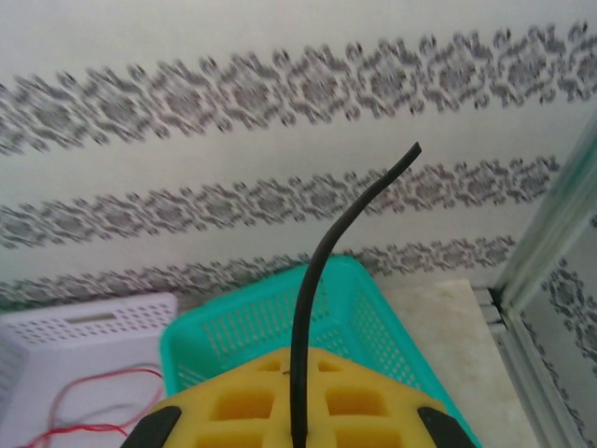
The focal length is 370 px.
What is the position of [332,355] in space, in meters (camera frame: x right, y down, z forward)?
(0.008, 0.029, 0.085)

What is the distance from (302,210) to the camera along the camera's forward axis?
430mm

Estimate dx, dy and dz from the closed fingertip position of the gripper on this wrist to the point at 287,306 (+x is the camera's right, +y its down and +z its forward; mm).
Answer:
(-15, 69, 394)

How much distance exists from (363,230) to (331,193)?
7.7cm

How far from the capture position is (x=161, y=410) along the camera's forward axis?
6.3 centimetres

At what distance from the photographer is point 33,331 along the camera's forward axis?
1.650ft

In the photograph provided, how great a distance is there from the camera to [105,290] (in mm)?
527

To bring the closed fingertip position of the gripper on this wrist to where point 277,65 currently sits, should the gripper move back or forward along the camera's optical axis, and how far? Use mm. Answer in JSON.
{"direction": "forward", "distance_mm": 209}

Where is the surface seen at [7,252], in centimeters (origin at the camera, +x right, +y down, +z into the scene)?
(-36.3, 3.1, 45.3)

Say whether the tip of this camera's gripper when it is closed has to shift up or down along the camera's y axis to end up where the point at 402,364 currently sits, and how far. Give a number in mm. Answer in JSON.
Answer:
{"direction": "down", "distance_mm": 116}

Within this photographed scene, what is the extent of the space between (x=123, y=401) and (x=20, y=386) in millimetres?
155

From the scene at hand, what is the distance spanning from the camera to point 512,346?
51.7 cm

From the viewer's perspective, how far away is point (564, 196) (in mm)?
410

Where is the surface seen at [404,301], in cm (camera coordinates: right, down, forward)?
(15.8, 11.0, 54.7)

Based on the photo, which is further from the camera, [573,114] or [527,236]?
[527,236]

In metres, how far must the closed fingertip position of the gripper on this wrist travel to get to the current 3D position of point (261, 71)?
0.27

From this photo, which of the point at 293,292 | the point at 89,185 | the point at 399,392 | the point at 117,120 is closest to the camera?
the point at 399,392

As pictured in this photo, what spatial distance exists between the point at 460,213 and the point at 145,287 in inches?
17.29

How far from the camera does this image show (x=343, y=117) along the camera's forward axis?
34.1 cm

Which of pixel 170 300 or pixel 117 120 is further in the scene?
pixel 170 300

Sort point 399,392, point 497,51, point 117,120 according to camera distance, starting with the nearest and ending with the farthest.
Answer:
point 399,392, point 497,51, point 117,120

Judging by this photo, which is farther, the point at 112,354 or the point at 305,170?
the point at 112,354

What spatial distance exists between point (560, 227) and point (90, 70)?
1.694 ft

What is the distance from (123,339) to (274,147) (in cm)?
37.8

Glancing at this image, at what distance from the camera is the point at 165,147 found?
35.6cm

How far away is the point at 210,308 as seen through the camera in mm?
447

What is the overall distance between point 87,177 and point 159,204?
0.08 metres
